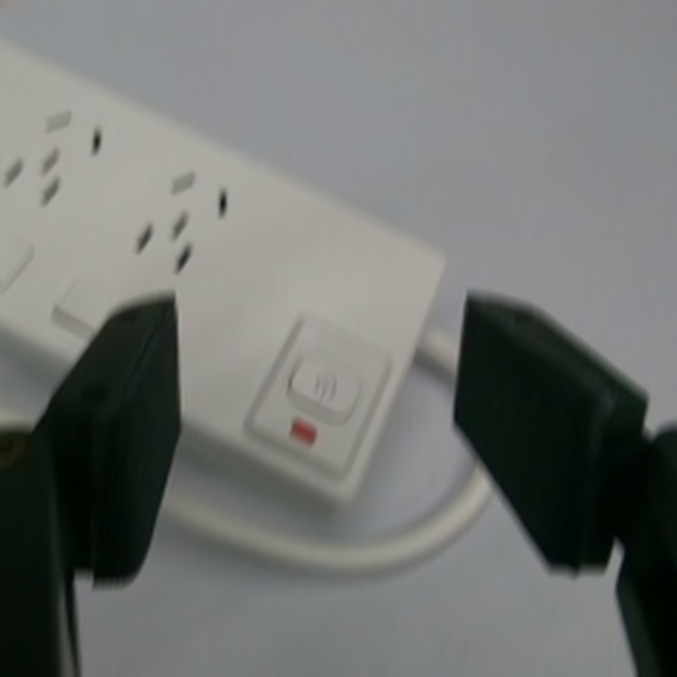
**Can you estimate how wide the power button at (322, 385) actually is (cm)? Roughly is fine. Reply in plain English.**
roughly 2 centimetres

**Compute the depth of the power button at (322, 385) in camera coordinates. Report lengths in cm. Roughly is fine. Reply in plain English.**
About 16 centimetres from the camera.

